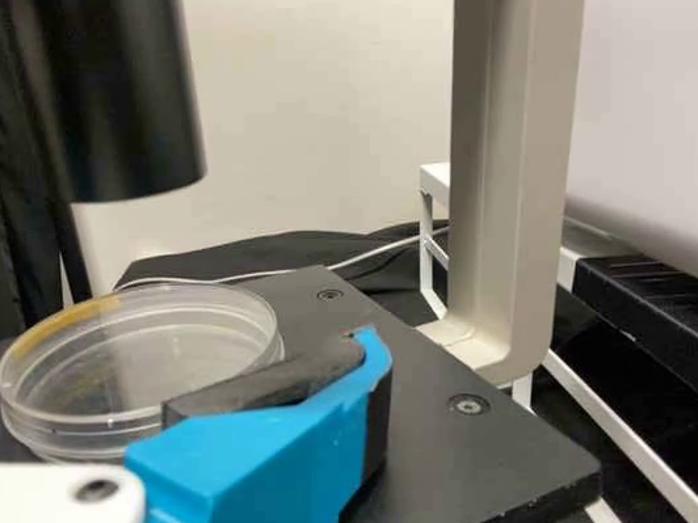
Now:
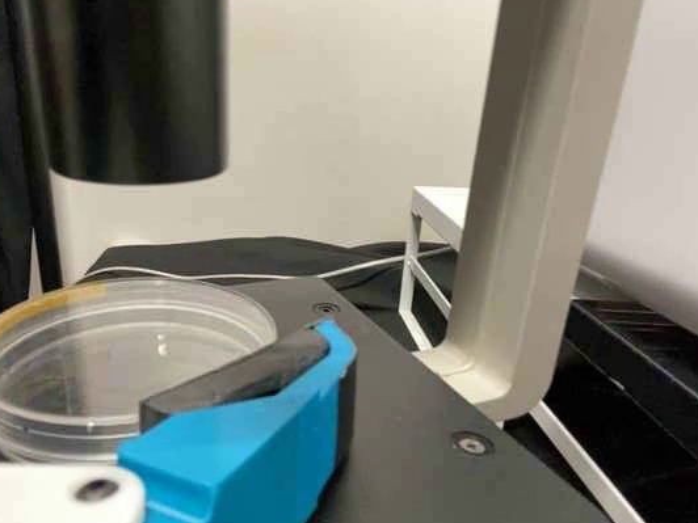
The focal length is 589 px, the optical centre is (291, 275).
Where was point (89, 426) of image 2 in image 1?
[111, 422]
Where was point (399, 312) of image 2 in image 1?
[421, 292]
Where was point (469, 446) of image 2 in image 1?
[466, 407]
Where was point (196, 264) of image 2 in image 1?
[215, 267]
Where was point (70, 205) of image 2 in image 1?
[91, 225]
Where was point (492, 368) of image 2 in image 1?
[492, 334]
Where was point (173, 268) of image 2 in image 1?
[193, 273]
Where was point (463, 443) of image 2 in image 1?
[461, 405]
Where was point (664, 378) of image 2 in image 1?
[671, 325]
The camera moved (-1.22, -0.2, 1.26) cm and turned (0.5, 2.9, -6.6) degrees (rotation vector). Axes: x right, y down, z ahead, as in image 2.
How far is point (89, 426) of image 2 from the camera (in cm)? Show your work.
Match in image 1: (111, 422)
Lens distortion: small
With the camera's turn undone = (111, 422) rotated by (-0.5, -2.9, 6.6) degrees = (61, 406)
Parallax in x = 61 - 89 = -28 px
Pixels from centre = 61 - 291 = -230 px
Depth = (focal length · move right - pixels from centre · move ahead) / parallax = (589 · (-1.22) - (-230) · 1.26) / (-28) = (-718.58 - (-289.8)) / (-28) = -428.78 / (-28) = 15.3 cm
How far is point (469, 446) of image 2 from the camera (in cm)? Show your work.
Match in image 1: (466, 407)
Lens distortion: small
With the camera's turn undone = (466, 407) rotated by (-0.5, -2.9, 6.6) degrees = (418, 428)
Parallax in x = 418 - 469 = -51 px
Pixels from centre = 418 - 291 = 127 px
Depth = (focal length · move right - pixels from centre · move ahead) / parallax = (589 · (-1.22) - 127 · 1.26) / (-51) = (-718.58 - 160.02) / (-51) = -878.6 / (-51) = 17.2 cm
